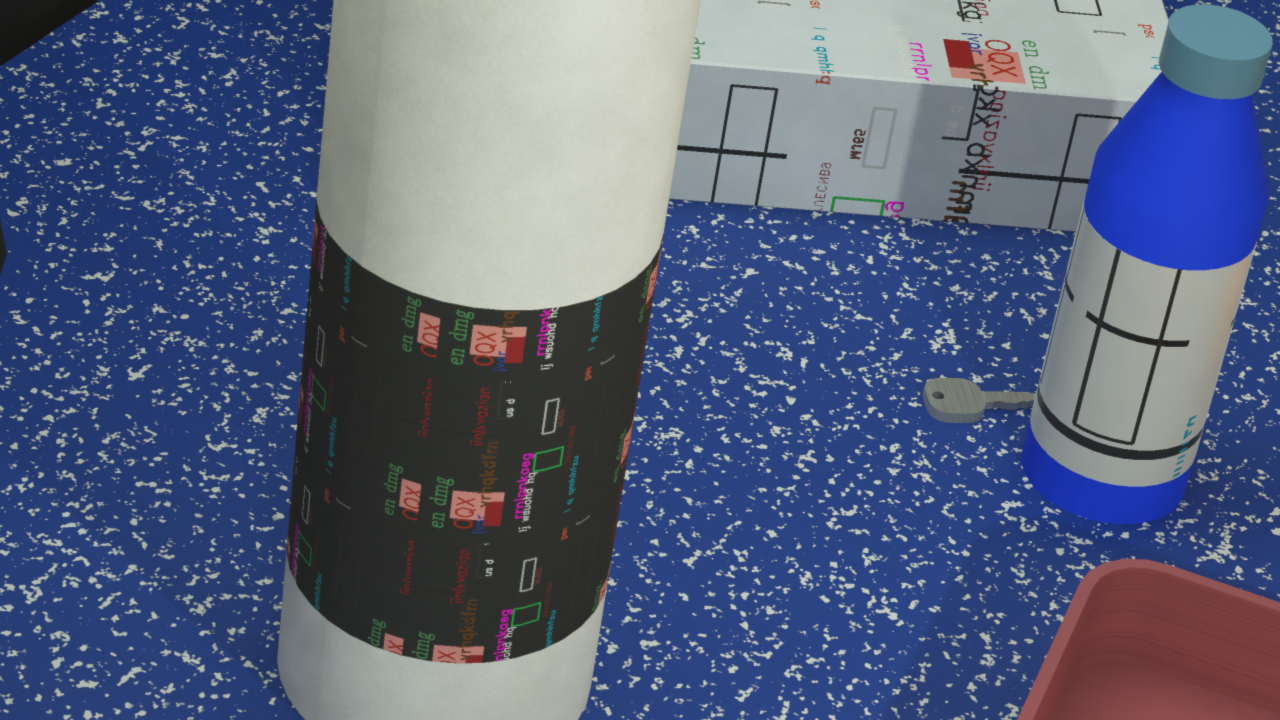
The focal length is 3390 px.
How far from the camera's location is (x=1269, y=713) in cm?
97.1

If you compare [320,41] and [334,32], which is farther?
[320,41]

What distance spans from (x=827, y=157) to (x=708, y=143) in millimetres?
41

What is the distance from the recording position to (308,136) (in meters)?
1.152

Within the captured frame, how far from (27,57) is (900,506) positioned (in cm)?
35.5

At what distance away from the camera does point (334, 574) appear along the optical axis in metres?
0.885

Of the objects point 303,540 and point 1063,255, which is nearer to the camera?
point 303,540

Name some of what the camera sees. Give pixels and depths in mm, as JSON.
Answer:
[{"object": "key", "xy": [968, 400], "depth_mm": 1072}]

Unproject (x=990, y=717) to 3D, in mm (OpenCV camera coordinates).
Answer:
(99, 101, 958)

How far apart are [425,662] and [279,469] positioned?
137 mm

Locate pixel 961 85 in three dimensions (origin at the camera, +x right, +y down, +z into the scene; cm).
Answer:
(10.7, -9.1, 112.7)

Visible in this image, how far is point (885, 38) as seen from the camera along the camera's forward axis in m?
1.144

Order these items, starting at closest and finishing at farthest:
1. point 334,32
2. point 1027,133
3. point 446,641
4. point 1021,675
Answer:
point 334,32
point 446,641
point 1021,675
point 1027,133

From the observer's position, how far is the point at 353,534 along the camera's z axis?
0.873 meters

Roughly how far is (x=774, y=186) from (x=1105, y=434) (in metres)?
0.179

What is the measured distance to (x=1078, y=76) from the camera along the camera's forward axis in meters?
1.140

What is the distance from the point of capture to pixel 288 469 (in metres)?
1.007

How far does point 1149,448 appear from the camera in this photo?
3.347 ft
